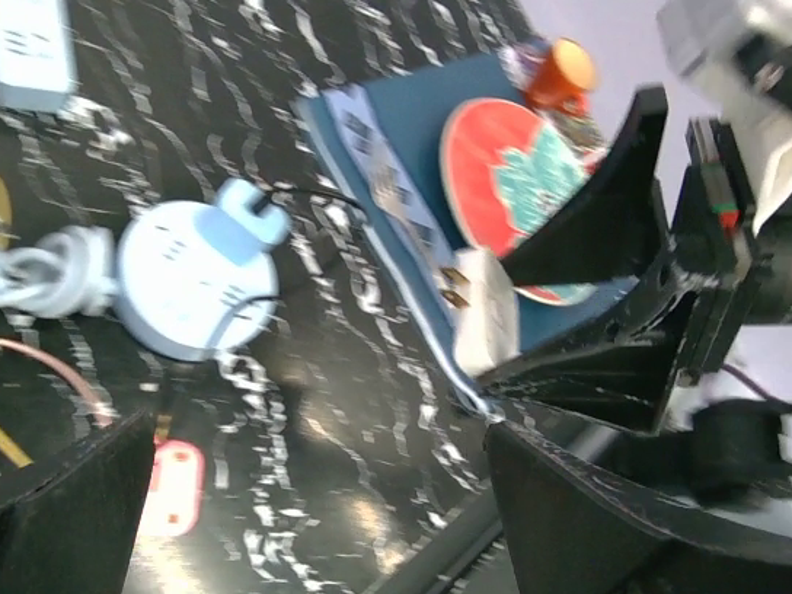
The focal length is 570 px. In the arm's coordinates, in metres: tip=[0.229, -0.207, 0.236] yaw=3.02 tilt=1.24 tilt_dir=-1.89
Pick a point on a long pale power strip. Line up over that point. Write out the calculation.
Long pale power strip: pixel (28, 35)
Spot straight below the gripper: (134, 491)
Error right in the image ≈ -0.102 m
Error up in the image ≈ 0.267 m
Image right, in the arm's axes = (cos(yaw), sin(yaw)) = (cos(3.02), sin(3.02)) = (-0.993, 0.121)
Image up, in the arm's axes = (-sin(yaw), cos(yaw)) = (-0.121, -0.993)
Move = error right · image right + error up · image up = -0.102 · (-0.993, 0.121) + 0.267 · (-0.121, -0.993) = (0.069, -0.277) m
New position = tip + move = (0.229, -0.207) + (0.069, -0.277) = (0.298, -0.484) m
Length of the move = √(0.069² + (-0.277)²) = 0.285 m
Lined up before moving (within 0.02 m)? 0.285 ≥ 0.02, so no
